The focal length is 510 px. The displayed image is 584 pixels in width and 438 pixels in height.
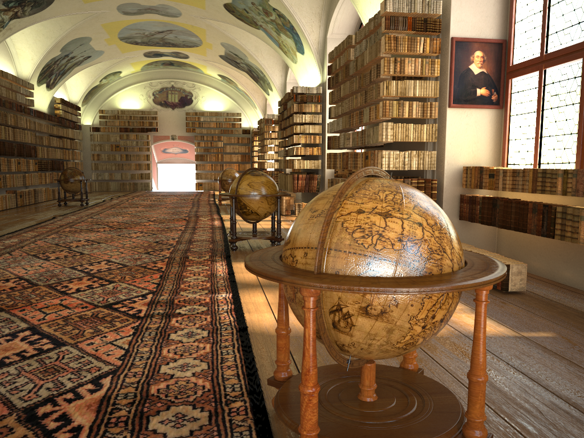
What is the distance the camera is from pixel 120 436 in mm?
2654

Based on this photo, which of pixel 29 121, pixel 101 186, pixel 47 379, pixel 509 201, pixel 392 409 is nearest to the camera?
pixel 392 409

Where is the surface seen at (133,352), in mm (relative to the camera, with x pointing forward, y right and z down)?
(3870, -1211, 946)

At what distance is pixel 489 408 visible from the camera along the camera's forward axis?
3.04 m

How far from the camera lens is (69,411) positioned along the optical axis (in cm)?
293

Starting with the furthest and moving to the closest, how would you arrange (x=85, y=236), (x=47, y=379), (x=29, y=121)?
1. (x=29, y=121)
2. (x=85, y=236)
3. (x=47, y=379)

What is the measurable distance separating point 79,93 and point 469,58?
1028 inches

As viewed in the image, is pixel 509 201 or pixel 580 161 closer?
pixel 580 161

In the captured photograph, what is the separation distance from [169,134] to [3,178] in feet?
48.0

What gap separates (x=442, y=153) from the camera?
7.60 metres

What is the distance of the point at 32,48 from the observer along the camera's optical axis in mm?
20282

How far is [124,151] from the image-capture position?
102 ft

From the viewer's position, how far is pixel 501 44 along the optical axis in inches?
294

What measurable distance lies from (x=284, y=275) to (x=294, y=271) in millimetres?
94

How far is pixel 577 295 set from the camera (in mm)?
5803

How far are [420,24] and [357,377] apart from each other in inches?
234

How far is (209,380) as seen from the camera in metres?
3.38

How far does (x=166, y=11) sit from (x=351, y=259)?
20151mm

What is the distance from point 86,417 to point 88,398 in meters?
0.24

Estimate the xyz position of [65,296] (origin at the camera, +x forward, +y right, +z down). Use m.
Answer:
(5.53, -2.47, 0.74)

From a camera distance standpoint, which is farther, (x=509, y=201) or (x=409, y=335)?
(x=509, y=201)

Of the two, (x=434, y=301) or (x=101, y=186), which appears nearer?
(x=434, y=301)

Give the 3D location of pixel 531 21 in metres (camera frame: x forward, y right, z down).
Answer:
(6.88, 3.26, -2.82)
